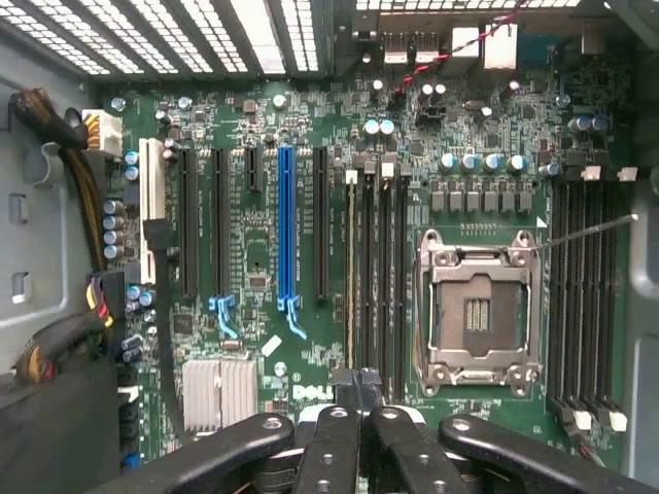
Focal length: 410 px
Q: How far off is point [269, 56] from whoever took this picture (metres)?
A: 0.219 metres
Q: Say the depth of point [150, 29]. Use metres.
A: 0.188 metres
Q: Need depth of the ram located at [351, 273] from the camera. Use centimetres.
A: 24.5 centimetres
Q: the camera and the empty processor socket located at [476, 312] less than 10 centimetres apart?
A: no
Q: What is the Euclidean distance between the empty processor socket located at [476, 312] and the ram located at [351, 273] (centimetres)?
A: 8.1 centimetres
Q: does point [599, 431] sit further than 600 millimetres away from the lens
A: no
